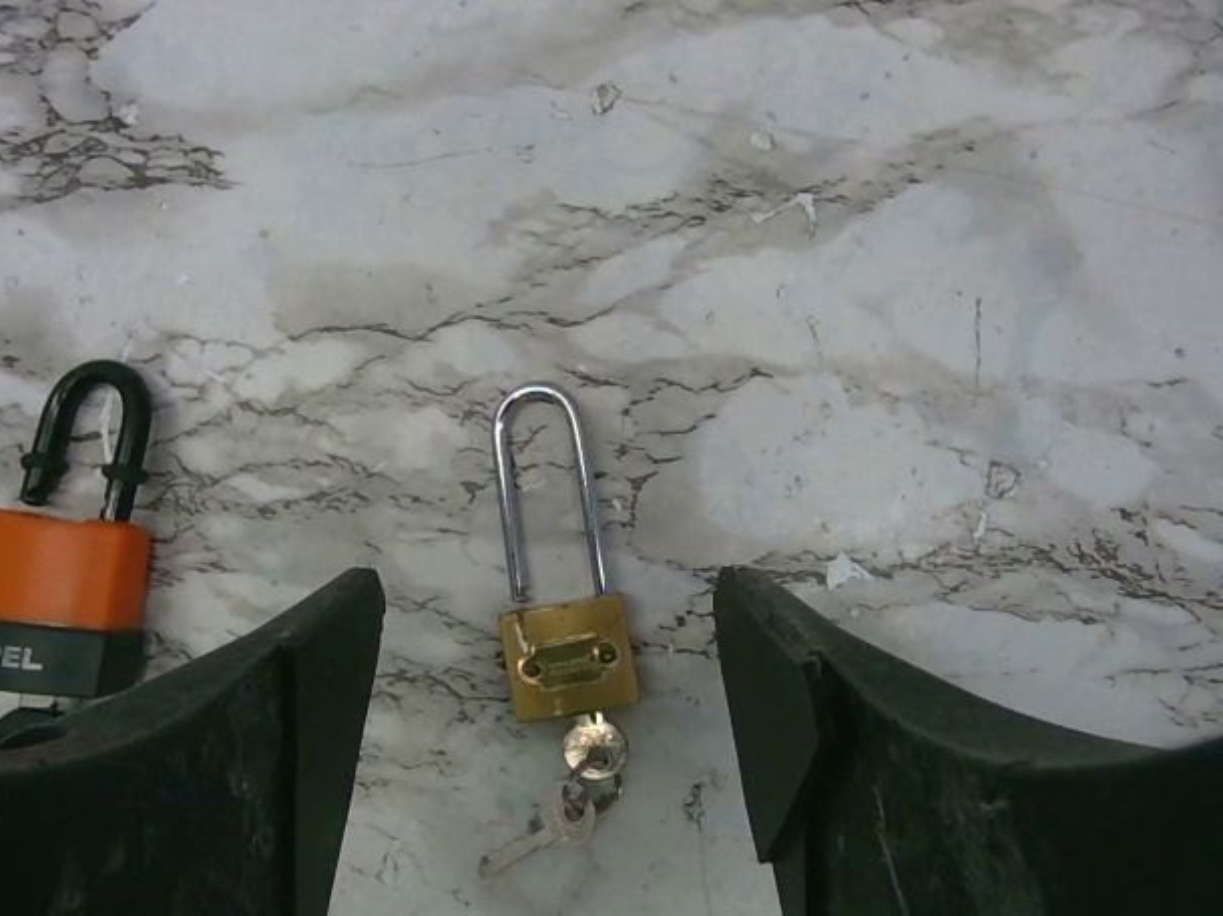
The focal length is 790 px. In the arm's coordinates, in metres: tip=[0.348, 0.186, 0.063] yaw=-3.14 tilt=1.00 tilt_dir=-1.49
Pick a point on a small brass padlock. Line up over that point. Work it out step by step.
Small brass padlock: at (567, 655)
Going straight down, the gripper lands at: (576, 581)
Error right in the image ≈ -0.001 m
Error up in the image ≈ -0.017 m
Image right, in the arm's axes = (cos(yaw), sin(yaw)) = (cos(-3.14), sin(-3.14)) = (-1.000, -0.002)
Image up, in the arm's axes = (-sin(yaw), cos(yaw)) = (0.002, -1.000)
Move = error right * image right + error up * image up = -0.001 * (-1.000, -0.002) + (-0.017) * (0.002, -1.000) = (0.001, 0.017) m
Target = tip + move = (0.348, 0.186) + (0.001, 0.017) = (0.349, 0.203) m
Distance to move = sqrt(0.001^2 + 0.017^2) = 0.017 m
Lined up before moving (within 0.02 m)? 0.017 < 0.02, so yes
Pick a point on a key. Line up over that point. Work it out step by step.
Key: at (589, 752)
Going straight down, the gripper lands at: (576, 581)
Error right in the image ≈ 0.003 m
Error up in the image ≈ -0.040 m
Image right, in the arm's axes = (cos(yaw), sin(yaw)) = (cos(-3.14), sin(-3.14)) = (-1.000, -0.002)
Image up, in the arm's axes = (-sin(yaw), cos(yaw)) = (0.002, -1.000)
Move = error right * image right + error up * image up = 0.003 * (-1.000, -0.002) + (-0.040) * (0.002, -1.000) = (-0.003, 0.040) m
Target = tip + move = (0.348, 0.186) + (-0.003, 0.040) = (0.345, 0.226) m
Distance to move = sqrt((-0.003)^2 + 0.040^2) = 0.040 m
Lined up before moving (within 0.02 m)? 0.040 >= 0.02, so no
